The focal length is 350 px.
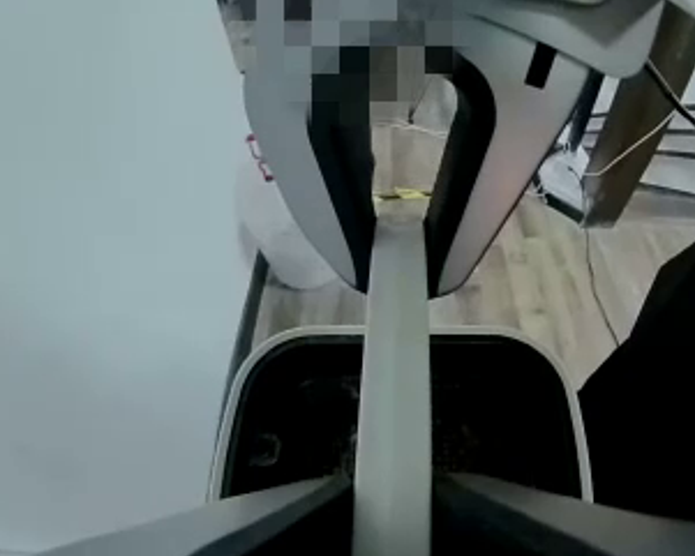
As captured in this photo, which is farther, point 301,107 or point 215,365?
point 215,365

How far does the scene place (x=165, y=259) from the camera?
2.293 feet

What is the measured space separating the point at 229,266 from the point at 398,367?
963 mm

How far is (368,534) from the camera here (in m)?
0.090

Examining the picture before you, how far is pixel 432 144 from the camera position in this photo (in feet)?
5.473

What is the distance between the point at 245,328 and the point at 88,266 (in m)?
0.611

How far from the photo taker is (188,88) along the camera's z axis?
0.762 meters

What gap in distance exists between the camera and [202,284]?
84.4 cm

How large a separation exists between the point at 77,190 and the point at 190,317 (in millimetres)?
396

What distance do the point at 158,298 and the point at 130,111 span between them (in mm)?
360

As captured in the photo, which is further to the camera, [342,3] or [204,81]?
[204,81]

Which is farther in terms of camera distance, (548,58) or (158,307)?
(158,307)

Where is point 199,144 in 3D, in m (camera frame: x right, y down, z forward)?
(-0.370, -0.336, 0.830)

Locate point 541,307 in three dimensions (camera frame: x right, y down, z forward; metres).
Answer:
(0.639, 0.093, 1.045)

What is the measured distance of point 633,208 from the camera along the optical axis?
1.258m

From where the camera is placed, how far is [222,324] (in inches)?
37.23

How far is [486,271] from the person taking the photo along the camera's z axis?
3.810 feet
